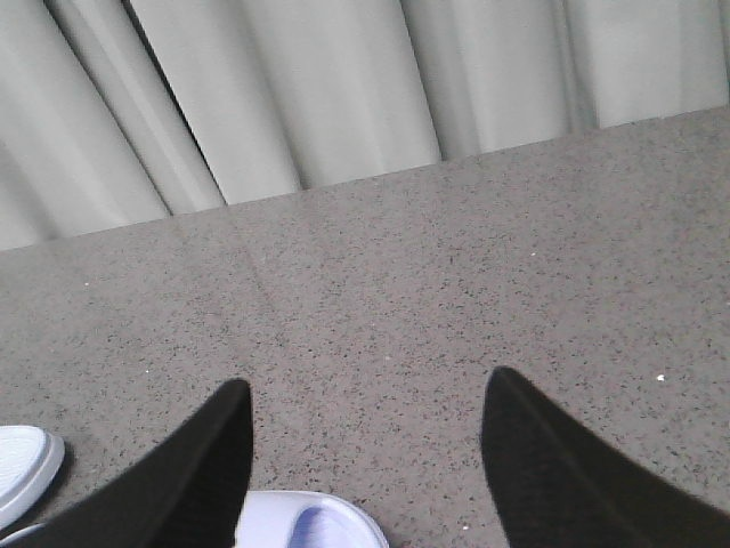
Is the spot at pixel [448, 528] less than 0.5 m out from the lens? Return JSON.
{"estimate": true}
Find the distance between the spot at pixel [413, 414] and the camera. In metres, please. Return JSON.
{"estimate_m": 0.349}
Of the spot at pixel [557, 388] and the spot at pixel [615, 55], which has the smaller depth? Return JSON.
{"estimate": "spot at pixel [557, 388]"}
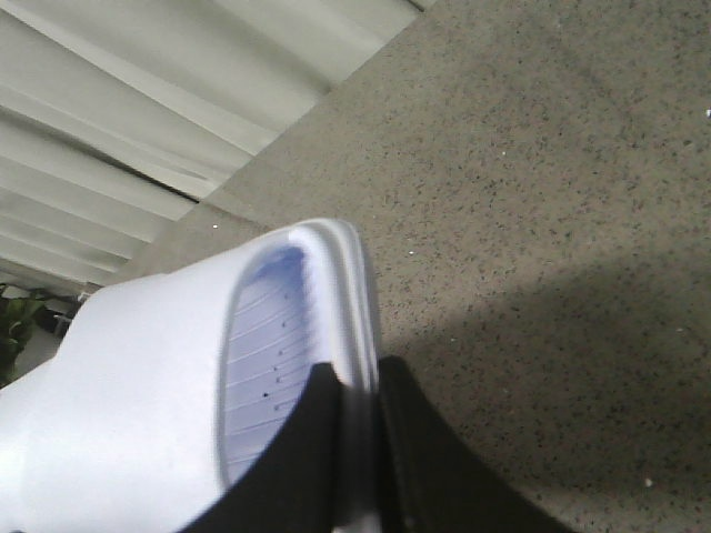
Is the spot at pixel [504, 354] less than 0.5 m out from the lens? Return JSON.
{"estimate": true}
Find the distance between the spot at pixel [569, 218] and the camera. In metres, please. Return JSON.
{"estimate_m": 0.310}
Of the spot at pixel [9, 213] and the spot at pixel [484, 329], which has the smaller depth? Return JSON.
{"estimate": "spot at pixel [484, 329]"}
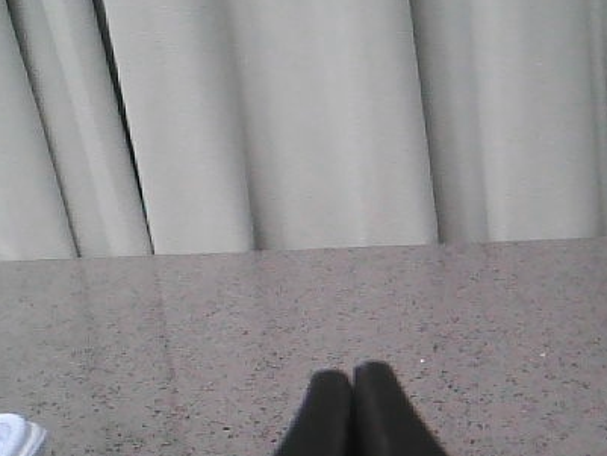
Is the spot at pixel [329, 56] less than 1 m out from the lens? Return JSON.
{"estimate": true}
Find the distance between the spot at pixel [356, 384] and the camera. In metres, please. Return JSON.
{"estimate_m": 0.106}
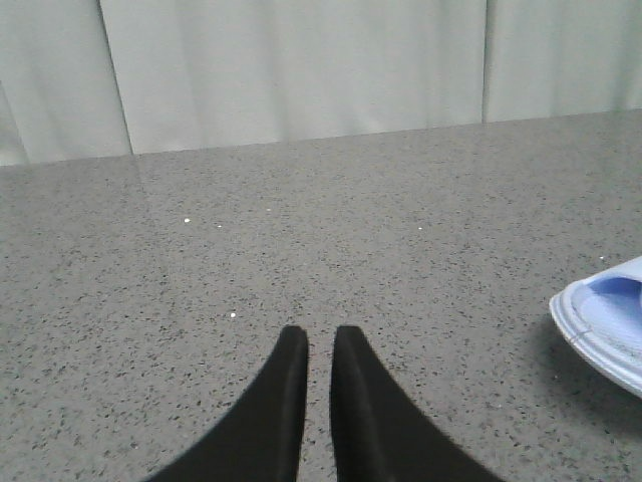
Is the spot at pixel [128, 86] less than 0.3 m out from the lens? Return JSON.
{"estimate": false}
Find the distance between the spot at pixel [598, 313] and the camera. In metres, please. Return JSON.
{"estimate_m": 0.255}
